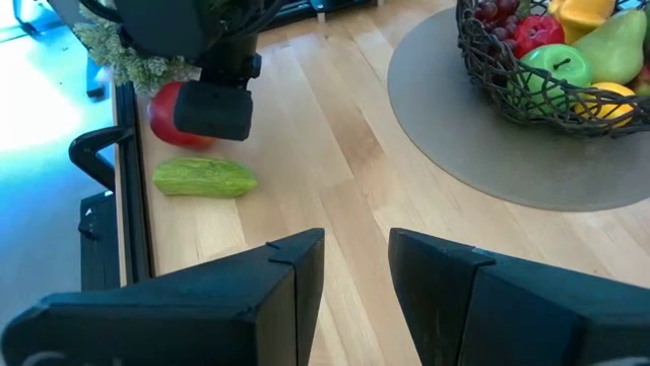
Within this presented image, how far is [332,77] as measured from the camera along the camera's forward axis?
1.588 ft

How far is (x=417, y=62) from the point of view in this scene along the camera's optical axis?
48.5cm

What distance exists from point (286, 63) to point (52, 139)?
171.1 centimetres

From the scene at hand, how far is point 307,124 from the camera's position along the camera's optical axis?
17.40 inches

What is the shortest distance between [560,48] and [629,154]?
0.484 feet

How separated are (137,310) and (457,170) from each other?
0.389m

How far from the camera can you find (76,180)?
146.9cm

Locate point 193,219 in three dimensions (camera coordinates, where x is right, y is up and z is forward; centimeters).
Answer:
(-15.5, -3.8, 38.0)

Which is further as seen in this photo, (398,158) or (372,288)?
(398,158)

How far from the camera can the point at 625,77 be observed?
355 mm

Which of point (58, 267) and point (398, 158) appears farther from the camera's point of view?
point (58, 267)

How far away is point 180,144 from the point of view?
1.372ft

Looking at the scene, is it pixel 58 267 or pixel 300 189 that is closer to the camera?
pixel 300 189

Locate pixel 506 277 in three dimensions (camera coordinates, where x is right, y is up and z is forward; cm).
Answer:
(2.9, -1.5, 5.3)

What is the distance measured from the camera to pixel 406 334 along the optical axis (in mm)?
302

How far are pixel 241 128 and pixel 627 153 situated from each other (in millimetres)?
426

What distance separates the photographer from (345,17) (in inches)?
22.06

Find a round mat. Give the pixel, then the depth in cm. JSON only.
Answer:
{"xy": [447, 153], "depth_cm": 39.8}
